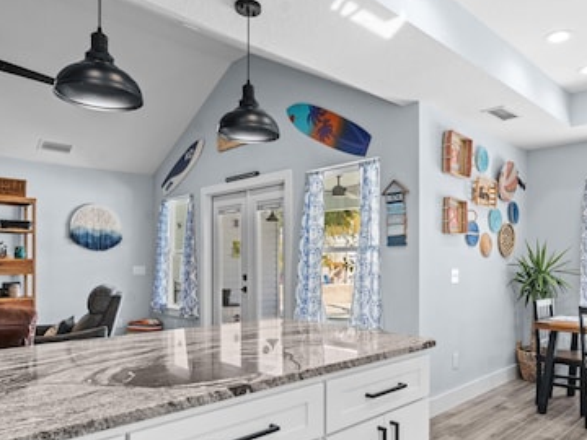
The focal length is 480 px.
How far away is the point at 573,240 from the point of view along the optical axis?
4.85 metres

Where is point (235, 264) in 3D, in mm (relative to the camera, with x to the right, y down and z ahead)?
(-674, 564, 6014)

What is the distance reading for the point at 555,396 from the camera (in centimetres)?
403

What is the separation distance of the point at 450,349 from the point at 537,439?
1.07 metres

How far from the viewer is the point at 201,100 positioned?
6601 mm

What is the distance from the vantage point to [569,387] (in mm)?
3712

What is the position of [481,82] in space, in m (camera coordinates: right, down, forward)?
(1.39, -1.01, 3.53)

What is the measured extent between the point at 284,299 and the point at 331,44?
9.50 ft

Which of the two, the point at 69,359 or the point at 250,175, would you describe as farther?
the point at 250,175

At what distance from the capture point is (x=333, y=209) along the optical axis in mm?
4717

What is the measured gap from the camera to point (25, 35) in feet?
16.8

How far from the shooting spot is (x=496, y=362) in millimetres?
4552

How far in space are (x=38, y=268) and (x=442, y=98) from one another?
5.33 metres

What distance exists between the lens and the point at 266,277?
5.55m

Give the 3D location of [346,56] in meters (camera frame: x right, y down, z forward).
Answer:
(0.36, -1.04, 3.22)

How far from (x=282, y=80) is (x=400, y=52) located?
2.28m

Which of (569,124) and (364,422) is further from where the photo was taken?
(569,124)

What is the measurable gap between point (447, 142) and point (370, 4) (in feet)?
5.93

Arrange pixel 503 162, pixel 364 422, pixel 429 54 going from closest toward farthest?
1. pixel 364 422
2. pixel 429 54
3. pixel 503 162

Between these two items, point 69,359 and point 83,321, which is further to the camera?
point 83,321

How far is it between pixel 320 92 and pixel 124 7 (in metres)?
1.94

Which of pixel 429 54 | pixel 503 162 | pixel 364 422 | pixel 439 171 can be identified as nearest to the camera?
pixel 364 422

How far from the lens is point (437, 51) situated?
3088 millimetres
